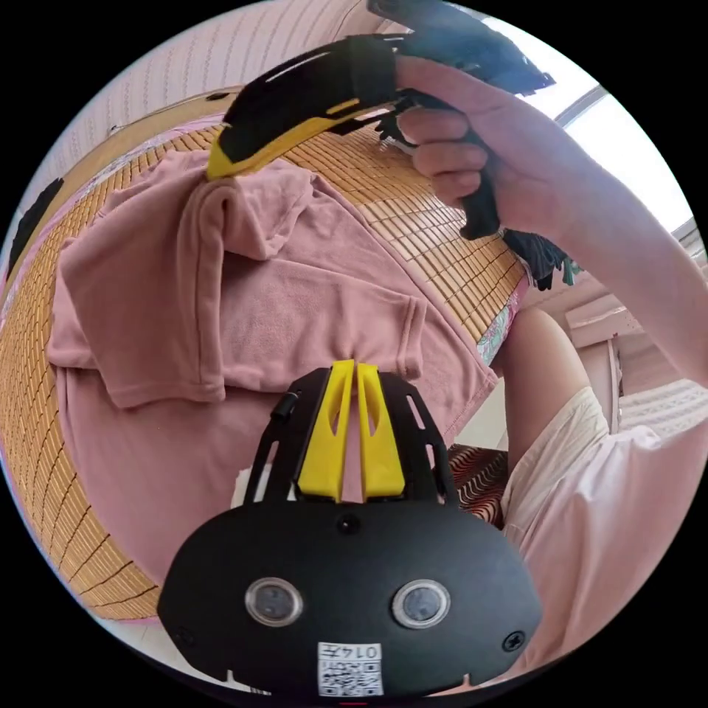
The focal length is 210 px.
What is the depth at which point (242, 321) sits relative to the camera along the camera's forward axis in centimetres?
15.6

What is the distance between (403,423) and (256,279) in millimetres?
170

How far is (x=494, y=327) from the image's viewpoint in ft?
0.985

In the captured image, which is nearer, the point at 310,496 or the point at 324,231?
the point at 310,496

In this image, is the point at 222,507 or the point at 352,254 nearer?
the point at 222,507

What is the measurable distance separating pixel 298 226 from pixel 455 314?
22.6cm

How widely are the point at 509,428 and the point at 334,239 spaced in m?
0.417

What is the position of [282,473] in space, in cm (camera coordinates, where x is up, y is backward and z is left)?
(-3.8, -6.2, 2.5)

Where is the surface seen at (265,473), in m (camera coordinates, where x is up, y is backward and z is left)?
(-0.041, -0.065, 0.033)

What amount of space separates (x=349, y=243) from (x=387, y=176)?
0.336m

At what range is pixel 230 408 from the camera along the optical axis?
0.150 metres

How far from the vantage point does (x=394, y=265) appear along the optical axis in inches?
8.98

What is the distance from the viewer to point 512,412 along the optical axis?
1.042ft

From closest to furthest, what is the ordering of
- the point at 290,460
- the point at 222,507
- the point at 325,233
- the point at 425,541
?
the point at 425,541 < the point at 290,460 < the point at 222,507 < the point at 325,233

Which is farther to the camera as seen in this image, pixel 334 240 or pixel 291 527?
pixel 334 240

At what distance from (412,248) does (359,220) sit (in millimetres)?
89

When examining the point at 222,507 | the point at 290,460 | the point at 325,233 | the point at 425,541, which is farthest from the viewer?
the point at 325,233

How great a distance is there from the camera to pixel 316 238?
20.7 centimetres

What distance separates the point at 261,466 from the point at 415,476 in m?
0.055

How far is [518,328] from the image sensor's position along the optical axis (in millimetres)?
380

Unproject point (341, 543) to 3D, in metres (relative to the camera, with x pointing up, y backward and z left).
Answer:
(-0.047, -0.040, 0.004)

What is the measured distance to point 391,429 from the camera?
8.1 centimetres

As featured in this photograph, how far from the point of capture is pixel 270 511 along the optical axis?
0.047 metres
